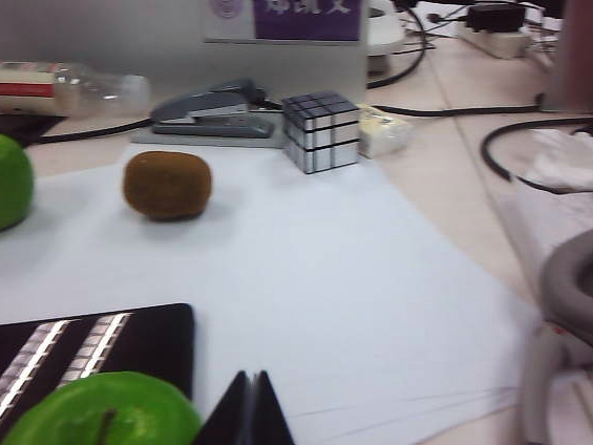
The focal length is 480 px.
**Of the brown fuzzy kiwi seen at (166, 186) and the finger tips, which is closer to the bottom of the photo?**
The finger tips

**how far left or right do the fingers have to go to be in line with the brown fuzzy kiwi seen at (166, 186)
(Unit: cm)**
9.6 centimeters to the left

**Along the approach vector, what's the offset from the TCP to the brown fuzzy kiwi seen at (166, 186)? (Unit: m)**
About 0.251 meters

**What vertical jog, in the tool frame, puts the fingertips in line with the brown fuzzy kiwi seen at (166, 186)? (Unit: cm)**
10.6 centimeters down

